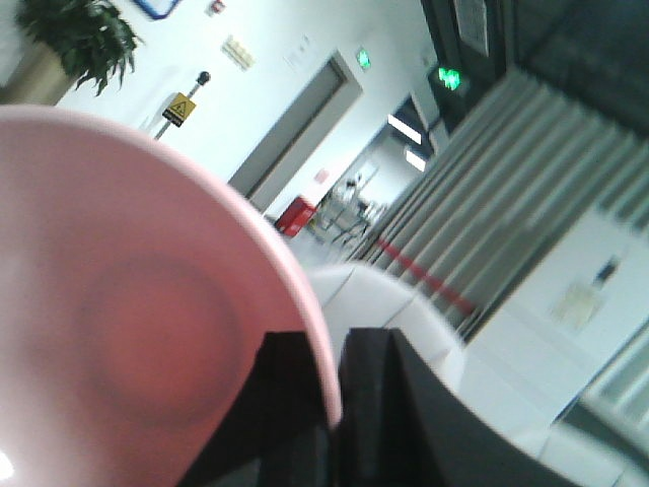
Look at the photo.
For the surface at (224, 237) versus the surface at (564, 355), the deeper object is the surface at (564, 355).
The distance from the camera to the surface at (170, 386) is 152 millimeters.
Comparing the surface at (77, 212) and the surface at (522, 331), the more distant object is the surface at (522, 331).
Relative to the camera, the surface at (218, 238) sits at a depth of 134 millimeters.
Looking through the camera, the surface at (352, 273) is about 1168 millimeters away.
